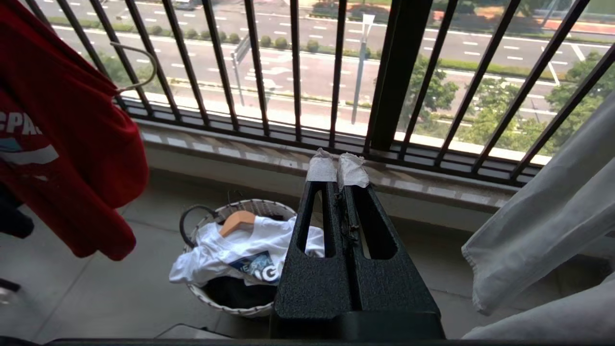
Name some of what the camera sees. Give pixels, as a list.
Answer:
- hanger (155, 67)
- basket (261, 206)
- white T-shirt (249, 245)

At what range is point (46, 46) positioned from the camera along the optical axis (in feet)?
1.040

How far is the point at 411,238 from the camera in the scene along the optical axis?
1.194 meters
